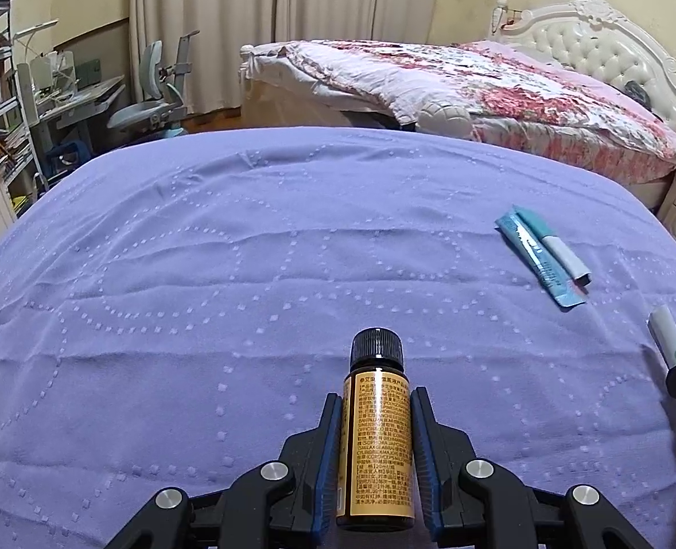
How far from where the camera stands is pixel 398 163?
32.0cm

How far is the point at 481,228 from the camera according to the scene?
0.239 m

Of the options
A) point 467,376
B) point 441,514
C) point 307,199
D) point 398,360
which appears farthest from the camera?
point 307,199

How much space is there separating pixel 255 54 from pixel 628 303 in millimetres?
1927

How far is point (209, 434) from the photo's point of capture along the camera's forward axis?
0.126m

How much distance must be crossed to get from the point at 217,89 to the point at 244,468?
2899mm

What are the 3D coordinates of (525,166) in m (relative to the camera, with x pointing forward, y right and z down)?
(0.347, 0.208, -0.130)

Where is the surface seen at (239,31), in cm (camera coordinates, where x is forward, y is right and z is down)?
(211.1, -78.6, -184.4)

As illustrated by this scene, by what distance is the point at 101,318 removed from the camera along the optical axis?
0.172m

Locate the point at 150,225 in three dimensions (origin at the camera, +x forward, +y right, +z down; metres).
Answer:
(0.240, -0.143, -0.040)

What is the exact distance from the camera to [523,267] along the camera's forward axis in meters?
0.209

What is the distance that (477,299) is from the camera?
18.5 cm

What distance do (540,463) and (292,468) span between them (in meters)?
0.110

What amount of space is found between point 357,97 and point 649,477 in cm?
76.7

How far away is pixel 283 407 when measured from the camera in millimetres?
137

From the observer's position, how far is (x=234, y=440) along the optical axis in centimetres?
12.5

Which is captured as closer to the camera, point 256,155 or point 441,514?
point 441,514

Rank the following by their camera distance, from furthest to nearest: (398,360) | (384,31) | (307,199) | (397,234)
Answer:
(384,31)
(307,199)
(397,234)
(398,360)

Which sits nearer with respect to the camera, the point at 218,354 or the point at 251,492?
the point at 251,492

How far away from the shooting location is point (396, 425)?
0.095 meters

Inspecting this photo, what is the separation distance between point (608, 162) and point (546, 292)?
101.8 cm

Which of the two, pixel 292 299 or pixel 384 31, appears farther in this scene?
pixel 384 31

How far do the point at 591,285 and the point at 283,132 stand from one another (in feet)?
1.143
